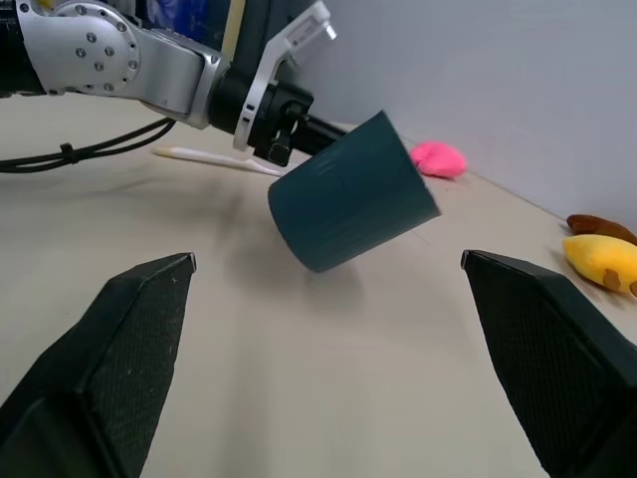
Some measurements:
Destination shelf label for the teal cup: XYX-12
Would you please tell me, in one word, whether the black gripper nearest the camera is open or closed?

Open

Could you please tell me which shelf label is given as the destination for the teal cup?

The destination shelf label for the teal cup is XYX-12.

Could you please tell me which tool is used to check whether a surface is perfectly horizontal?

A spirit level

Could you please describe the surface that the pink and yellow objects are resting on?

They are resting on a plain, pale beige surface beside a light grey wall.

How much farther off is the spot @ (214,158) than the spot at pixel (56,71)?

I'd say 7.8 inches.

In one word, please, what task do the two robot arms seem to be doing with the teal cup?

Handover

